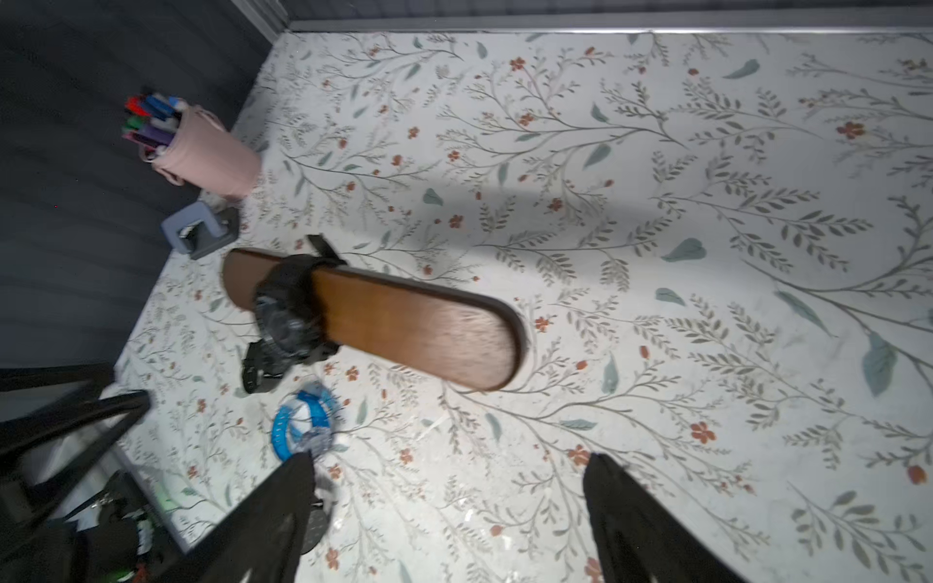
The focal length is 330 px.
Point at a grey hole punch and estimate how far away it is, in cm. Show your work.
Position in the image: (215, 231)
Endpoints: (171, 243), (237, 210)
Span in pixels = sqrt((237 - 171)^2 + (243 - 210)^2) = 74 px
Physical span: about 11.2 cm
Depth = focal length * physical span / span in pixels = 330 * 11.2 / 74 = 49.9 cm
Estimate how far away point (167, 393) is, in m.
0.487
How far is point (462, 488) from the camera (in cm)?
30.4
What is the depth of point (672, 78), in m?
0.324
